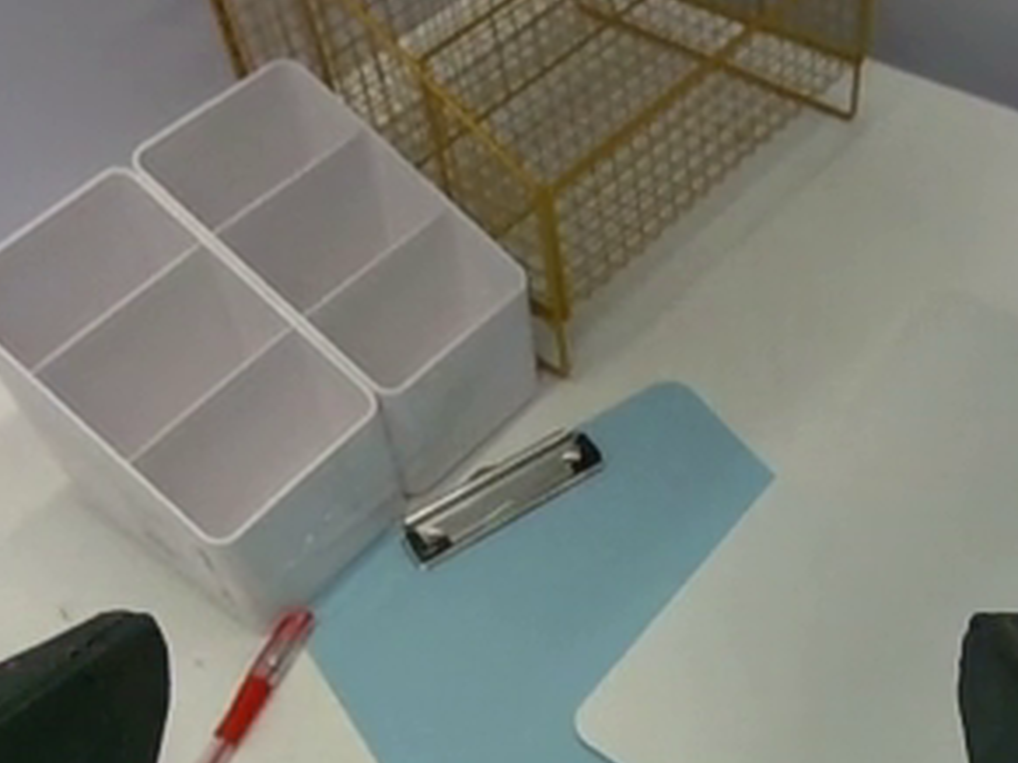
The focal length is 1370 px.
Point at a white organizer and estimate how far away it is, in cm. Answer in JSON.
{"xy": [365, 253], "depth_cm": 63.9}
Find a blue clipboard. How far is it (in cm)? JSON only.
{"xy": [467, 663], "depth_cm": 57.4}
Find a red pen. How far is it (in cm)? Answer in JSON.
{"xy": [295, 628], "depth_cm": 58.8}
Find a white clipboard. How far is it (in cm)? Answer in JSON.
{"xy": [785, 701], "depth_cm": 55.1}
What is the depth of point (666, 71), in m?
0.821
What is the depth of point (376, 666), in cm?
57.6
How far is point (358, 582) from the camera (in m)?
0.605
